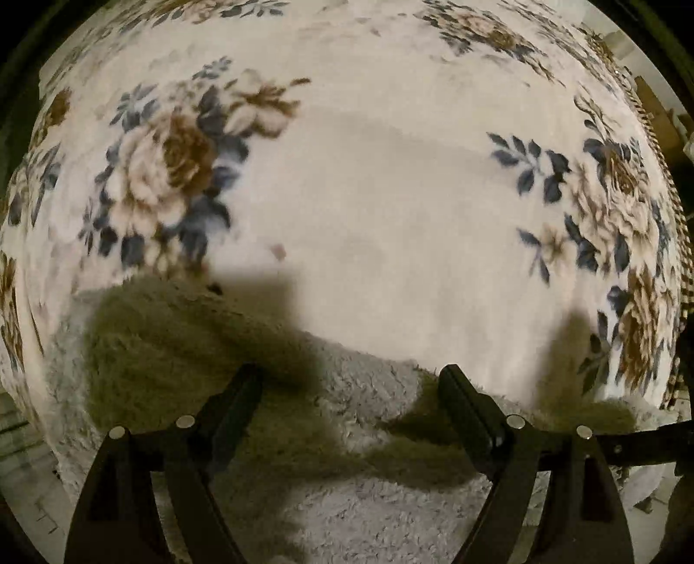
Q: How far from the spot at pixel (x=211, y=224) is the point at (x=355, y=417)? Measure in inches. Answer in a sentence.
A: The 3D distance between the point at (x=355, y=417) and the spot at pixel (x=211, y=224) comes to 4.9 inches.
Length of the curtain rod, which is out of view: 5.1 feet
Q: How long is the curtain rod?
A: 5.1 feet
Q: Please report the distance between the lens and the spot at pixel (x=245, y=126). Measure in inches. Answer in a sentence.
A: The spot at pixel (x=245, y=126) is at a depth of 5.3 inches.
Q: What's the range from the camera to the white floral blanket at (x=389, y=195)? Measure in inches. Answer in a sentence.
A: Judging by eye, the white floral blanket at (x=389, y=195) is 5.1 inches from the camera.
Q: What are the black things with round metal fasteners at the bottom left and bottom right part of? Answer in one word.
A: Gripper
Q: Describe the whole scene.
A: A cream cloth printed with brown and blue-grey flowers and leaves fills most of the view. A fuzzy grey fabric lies across the lower part, with two black gripper fingers over it. Parts of a tiled floor show at the lower edges.
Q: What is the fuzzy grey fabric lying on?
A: A cream floral cloth
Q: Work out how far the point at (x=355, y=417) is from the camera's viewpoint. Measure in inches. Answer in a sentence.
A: The camera sees the point at (x=355, y=417) at a depth of 4.4 inches.
